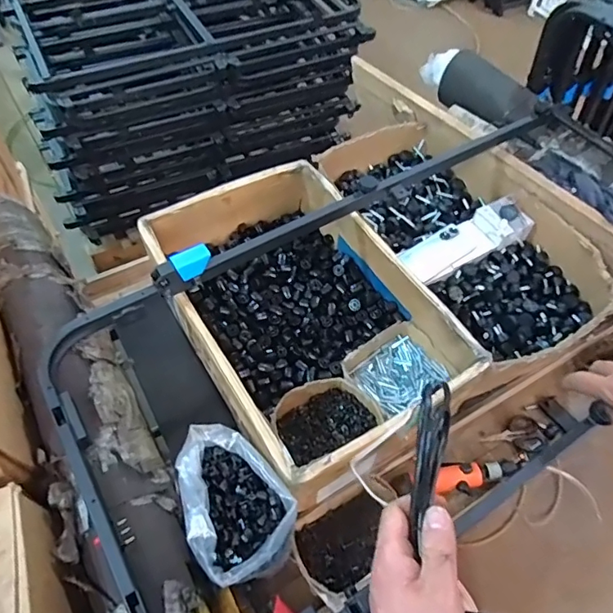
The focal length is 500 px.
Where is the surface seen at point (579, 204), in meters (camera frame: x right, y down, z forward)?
(0.503, -0.187, 0.912)

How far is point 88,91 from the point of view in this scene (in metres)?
1.409

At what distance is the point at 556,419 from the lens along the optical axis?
2.941 feet

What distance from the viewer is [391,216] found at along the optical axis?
1.055 metres

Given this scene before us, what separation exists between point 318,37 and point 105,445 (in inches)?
70.76

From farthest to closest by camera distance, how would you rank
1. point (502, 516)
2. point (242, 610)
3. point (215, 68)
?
point (215, 68)
point (502, 516)
point (242, 610)

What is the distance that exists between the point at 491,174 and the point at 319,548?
0.792m

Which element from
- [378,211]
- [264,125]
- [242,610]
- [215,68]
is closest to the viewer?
[242,610]

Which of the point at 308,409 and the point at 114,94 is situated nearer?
the point at 308,409

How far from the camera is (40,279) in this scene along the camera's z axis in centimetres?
76.7

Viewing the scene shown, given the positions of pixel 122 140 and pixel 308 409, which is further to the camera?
pixel 122 140

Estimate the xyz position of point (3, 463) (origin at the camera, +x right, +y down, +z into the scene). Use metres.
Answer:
(-0.341, 0.176, 0.559)

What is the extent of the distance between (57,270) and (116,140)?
2.910 ft

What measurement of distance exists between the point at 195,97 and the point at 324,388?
1149 mm

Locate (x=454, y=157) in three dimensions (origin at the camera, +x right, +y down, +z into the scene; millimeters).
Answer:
(315, -319, 1060)

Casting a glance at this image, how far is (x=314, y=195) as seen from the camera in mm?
983

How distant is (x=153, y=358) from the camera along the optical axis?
3.396ft

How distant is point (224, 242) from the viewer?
3.190 feet

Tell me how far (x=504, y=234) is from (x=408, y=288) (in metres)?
0.286

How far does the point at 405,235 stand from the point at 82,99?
1029 millimetres

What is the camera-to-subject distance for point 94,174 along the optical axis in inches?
61.33

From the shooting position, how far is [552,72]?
3.728ft

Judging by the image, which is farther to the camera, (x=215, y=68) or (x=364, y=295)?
(x=215, y=68)
